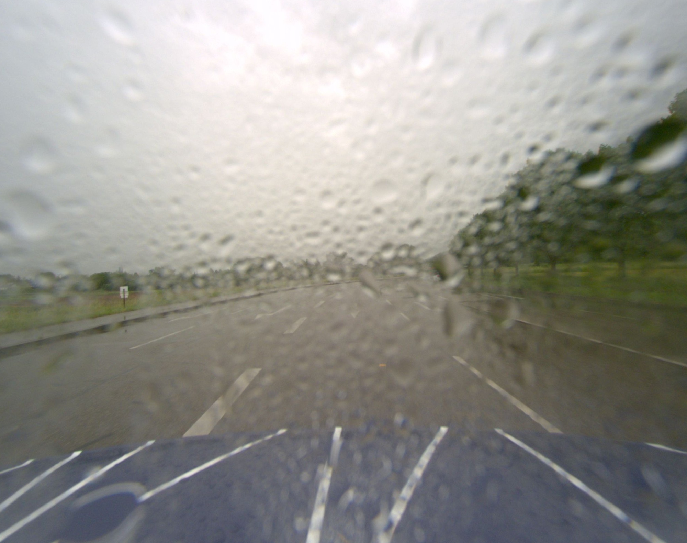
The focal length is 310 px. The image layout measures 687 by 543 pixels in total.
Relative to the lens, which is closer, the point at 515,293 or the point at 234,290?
the point at 515,293

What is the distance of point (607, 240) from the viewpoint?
91.1 feet

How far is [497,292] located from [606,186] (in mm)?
10971

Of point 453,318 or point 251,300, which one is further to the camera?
point 251,300

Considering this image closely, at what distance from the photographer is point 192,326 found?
10.6m

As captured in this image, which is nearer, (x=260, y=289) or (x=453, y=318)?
(x=453, y=318)

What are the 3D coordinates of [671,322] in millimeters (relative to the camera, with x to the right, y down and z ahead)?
(12062, 1895, 11703)

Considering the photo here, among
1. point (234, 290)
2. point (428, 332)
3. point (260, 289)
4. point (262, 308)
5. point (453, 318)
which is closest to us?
point (428, 332)

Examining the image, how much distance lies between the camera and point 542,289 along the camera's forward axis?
19.6 m

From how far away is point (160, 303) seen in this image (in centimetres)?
1812

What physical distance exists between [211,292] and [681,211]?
31303 mm

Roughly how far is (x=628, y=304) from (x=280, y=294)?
21.7 metres

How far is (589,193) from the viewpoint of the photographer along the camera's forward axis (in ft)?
68.2

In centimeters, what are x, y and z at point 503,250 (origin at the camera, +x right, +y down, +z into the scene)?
(2925, -388, 5765)

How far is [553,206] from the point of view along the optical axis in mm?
24443

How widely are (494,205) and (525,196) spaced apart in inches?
420

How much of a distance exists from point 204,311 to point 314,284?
87.2ft

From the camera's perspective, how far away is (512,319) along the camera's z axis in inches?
410

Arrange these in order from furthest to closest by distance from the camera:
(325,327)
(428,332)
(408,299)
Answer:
(408,299)
(325,327)
(428,332)

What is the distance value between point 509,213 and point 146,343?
112 ft

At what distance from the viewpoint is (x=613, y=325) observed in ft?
29.6

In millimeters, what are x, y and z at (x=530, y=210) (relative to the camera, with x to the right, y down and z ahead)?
(18107, -5851, 30561)

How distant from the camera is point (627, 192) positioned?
19481 mm
